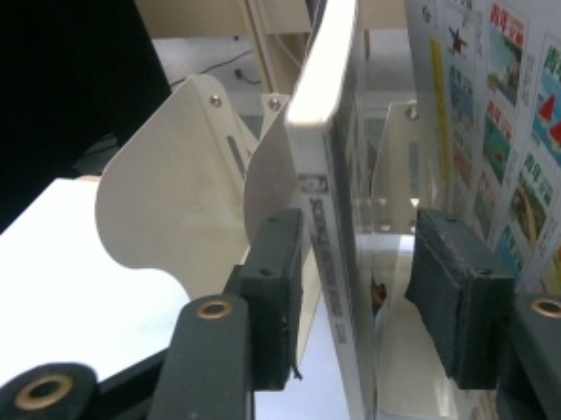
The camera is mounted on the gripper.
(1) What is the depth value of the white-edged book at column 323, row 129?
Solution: 6.0 centimeters
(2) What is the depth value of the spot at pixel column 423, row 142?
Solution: 26.4 centimeters
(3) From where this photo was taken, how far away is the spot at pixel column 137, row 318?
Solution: 38.4 centimeters
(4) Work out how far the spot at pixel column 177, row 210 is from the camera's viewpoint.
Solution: 30.5 centimeters
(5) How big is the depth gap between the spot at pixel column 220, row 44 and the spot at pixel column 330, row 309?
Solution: 226.7 centimeters
